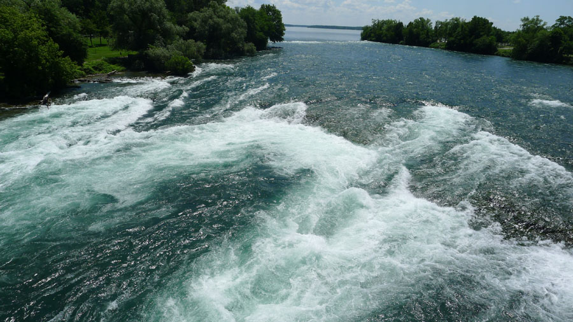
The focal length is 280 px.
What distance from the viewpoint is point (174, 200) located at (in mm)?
14609

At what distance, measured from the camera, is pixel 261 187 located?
15883 millimetres

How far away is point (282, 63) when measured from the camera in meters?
55.7

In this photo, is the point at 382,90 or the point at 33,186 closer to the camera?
the point at 33,186

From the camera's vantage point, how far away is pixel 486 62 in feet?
226

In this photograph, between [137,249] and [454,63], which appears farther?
[454,63]

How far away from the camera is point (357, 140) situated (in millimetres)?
21688

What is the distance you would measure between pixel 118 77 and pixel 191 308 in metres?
40.7

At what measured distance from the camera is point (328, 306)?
933 cm

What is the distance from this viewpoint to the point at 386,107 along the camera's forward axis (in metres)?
29.8

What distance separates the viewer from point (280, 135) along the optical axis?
2241cm

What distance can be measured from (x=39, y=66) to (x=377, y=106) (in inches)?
1365

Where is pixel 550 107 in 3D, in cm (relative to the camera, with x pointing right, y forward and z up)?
(2855, 3044, 575)

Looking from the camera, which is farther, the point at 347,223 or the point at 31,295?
the point at 347,223

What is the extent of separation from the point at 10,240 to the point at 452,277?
1780cm

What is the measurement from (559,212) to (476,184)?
3.63 m

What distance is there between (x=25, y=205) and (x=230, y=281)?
11568mm

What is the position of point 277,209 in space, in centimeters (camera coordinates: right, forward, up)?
(-46, 1410, -244)

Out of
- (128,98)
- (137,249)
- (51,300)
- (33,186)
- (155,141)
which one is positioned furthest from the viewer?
(128,98)

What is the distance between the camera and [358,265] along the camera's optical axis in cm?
1084

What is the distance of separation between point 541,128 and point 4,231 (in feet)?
122

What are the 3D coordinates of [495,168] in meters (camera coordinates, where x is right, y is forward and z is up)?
(13.16, 17.70, -0.46)

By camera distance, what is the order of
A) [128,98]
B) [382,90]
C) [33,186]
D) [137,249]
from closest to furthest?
[137,249] < [33,186] < [128,98] < [382,90]
